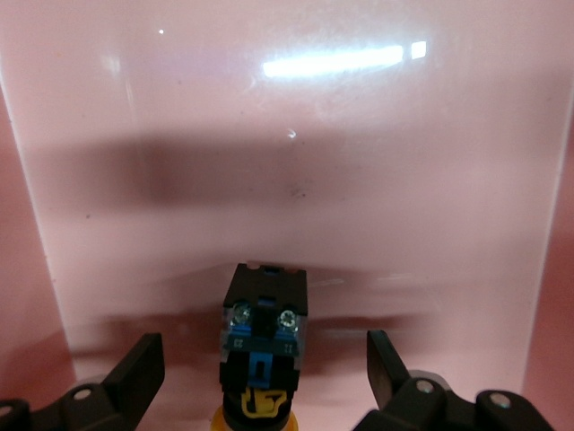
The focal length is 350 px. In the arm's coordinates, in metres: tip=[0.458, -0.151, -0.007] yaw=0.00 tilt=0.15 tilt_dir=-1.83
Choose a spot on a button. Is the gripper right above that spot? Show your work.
Button: at (262, 345)
Going straight down, the gripper lands at: (266, 343)
Gap right in the picture ≈ 0.003 m
Gap up in the picture ≈ 0.024 m
Picture right, in the arm's axes = (cos(yaw), sin(yaw)) = (cos(0.00), sin(0.00)) = (1.000, 0.000)
Picture up, in the arm's axes = (-sin(yaw), cos(yaw)) = (0.000, 1.000)
Move = gap right × picture right + gap up × picture up = 0.003 × (1.000, 0.000) + 0.024 × (0.000, 1.000) = (0.003, 0.024) m
New position = tip + move = (0.458, -0.151) + (0.003, 0.024) = (0.461, -0.127) m
Length of the move = √(0.003² + 0.024²) = 0.024 m
Lined up (within 0.02 m)? 0.024 ≥ 0.02, so no
